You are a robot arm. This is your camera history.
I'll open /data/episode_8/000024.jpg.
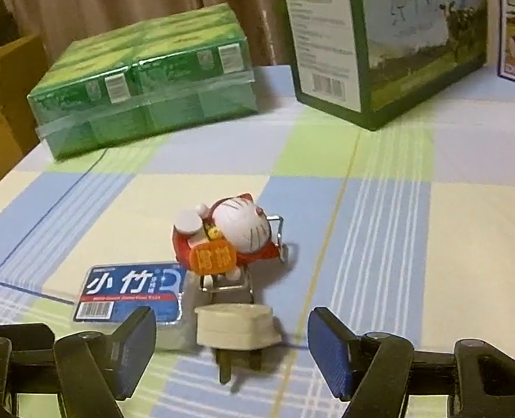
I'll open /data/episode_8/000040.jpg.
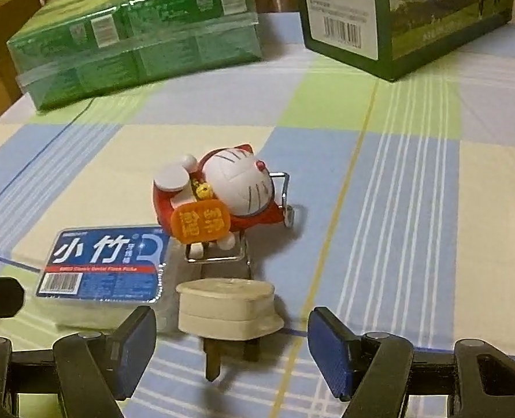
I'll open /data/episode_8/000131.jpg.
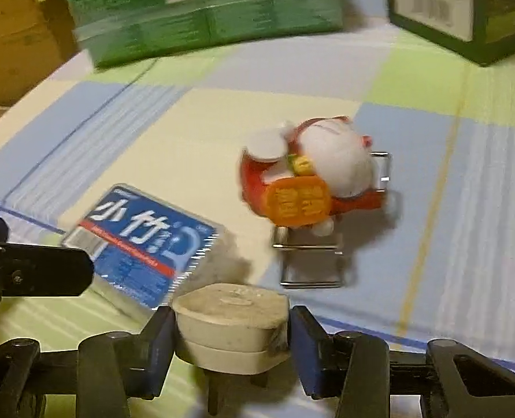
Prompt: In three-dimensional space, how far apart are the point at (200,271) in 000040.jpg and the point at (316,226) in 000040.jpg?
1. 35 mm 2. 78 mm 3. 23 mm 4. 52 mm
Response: 2

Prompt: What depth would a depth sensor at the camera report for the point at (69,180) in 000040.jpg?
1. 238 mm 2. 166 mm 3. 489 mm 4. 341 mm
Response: 4

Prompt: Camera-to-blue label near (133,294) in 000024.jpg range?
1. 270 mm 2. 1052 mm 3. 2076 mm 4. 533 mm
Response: 1

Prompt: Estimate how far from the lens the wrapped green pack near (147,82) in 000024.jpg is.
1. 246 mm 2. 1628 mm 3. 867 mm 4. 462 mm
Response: 4

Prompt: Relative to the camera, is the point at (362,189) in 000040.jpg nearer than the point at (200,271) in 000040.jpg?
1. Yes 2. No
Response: 2

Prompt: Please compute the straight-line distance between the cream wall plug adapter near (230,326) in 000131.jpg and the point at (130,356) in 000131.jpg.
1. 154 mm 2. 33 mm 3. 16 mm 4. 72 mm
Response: 2

